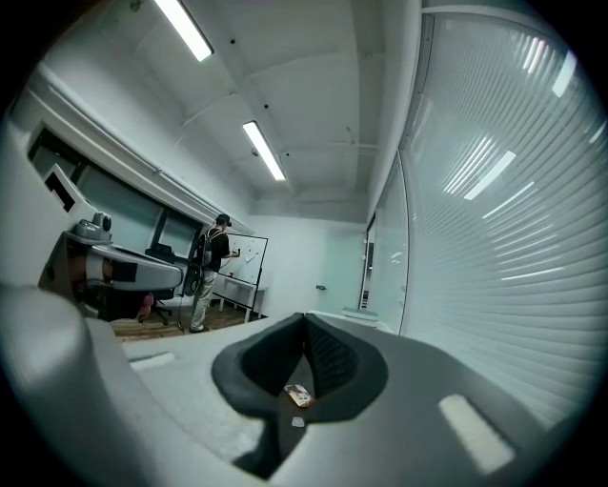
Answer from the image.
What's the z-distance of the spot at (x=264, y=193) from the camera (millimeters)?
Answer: 4188mm
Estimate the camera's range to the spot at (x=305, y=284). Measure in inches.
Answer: 120.7in
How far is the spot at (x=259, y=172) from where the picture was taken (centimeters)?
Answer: 337.4cm
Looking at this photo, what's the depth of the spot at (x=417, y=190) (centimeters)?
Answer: 76.6cm
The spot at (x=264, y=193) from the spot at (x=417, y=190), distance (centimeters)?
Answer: 410.7cm
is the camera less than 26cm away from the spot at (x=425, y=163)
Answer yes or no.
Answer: no
